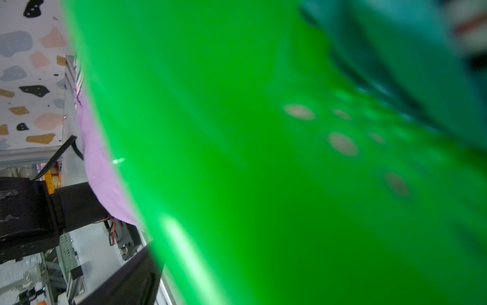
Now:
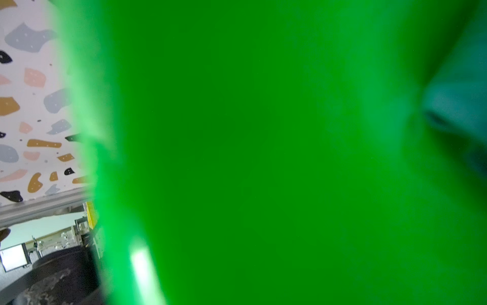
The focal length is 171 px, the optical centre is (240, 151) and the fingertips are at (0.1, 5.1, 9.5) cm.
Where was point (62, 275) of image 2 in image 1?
[8, 193]
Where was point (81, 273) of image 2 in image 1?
[27, 196]
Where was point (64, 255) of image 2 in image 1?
[13, 181]
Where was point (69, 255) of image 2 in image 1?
[16, 179]
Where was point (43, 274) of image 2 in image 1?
out of view
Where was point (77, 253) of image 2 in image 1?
[25, 180]
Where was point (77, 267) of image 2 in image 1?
[25, 191]
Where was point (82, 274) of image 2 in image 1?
[28, 196]
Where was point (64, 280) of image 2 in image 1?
[10, 198]
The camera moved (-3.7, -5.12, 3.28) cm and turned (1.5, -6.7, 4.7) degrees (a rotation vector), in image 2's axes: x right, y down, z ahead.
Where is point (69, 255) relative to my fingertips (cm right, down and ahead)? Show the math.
Match in image 1: (16, 179)
Lens distortion: small, but non-square pixels can throw off triangulation
Depth: about 20.7 cm
Right of the camera: about -20.8 cm
Down from the camera: about 11.8 cm
From the fingertips = (right, down, depth) - fingertips = (-20.8, 11.8, 20.7) - (0.1, 5.1, 9.5) = (-20.9, 6.7, 11.2) cm
Between the fingers? no
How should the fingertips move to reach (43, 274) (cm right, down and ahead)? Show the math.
Match in image 1: out of view, so can't triangulate
Depth: about 18.0 cm
Right of the camera: about -20.8 cm
Down from the camera: about 12.1 cm
From the fingertips = (right, down, depth) - fingertips = (-20.8, 12.1, 18.0) - (0.1, 5.1, 9.5) = (-20.9, 7.0, 8.5) cm
Between the fingers? no
